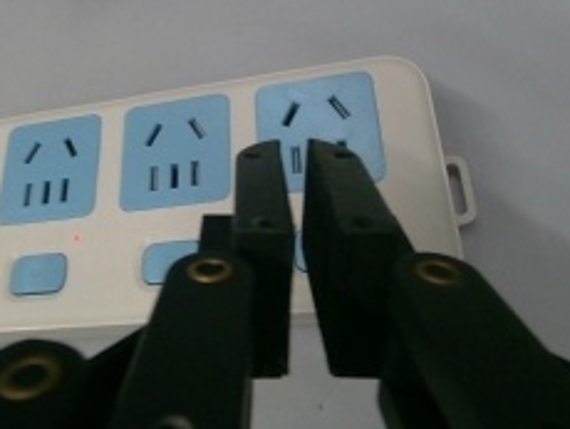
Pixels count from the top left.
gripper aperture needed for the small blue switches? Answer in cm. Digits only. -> 1.1
